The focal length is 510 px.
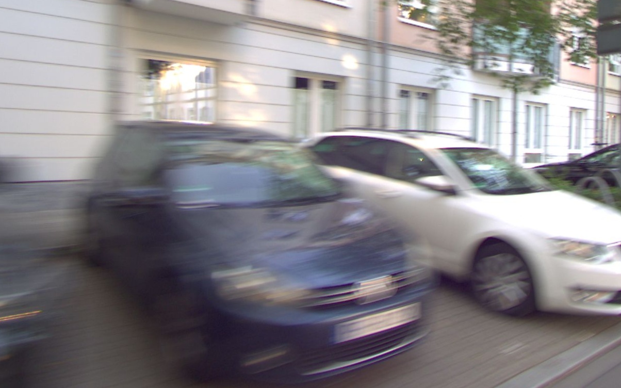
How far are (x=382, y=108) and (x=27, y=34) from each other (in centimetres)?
686

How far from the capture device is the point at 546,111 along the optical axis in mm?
15850

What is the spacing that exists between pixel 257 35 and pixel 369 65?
277 centimetres

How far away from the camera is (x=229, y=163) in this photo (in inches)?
205

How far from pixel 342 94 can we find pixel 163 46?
12.9ft

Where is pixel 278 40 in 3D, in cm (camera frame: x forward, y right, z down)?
(957, -61, -280)

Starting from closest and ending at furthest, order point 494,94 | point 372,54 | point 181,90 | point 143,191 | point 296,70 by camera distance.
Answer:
point 143,191, point 181,90, point 296,70, point 372,54, point 494,94

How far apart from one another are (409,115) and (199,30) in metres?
5.60

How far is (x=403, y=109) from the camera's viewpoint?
1206cm

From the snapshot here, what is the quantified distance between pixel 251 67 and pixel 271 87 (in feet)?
1.82

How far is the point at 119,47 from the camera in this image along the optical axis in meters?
7.83

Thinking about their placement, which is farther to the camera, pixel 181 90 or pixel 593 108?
pixel 593 108

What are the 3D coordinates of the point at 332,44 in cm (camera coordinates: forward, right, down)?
(1031, 45, -296)

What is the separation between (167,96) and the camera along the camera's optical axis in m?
8.71

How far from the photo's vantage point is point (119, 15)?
7.79 metres

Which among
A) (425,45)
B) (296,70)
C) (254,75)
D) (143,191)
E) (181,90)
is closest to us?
(143,191)

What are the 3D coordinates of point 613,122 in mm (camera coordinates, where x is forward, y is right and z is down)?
(18782, 11678, -2643)

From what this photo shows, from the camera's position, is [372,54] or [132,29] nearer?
[132,29]

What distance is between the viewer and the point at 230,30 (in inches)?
355

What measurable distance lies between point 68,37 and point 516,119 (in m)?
11.8

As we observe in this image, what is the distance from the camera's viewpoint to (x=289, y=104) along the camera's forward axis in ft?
32.4

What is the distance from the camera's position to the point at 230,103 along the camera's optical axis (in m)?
9.14

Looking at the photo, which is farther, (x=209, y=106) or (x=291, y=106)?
(x=291, y=106)
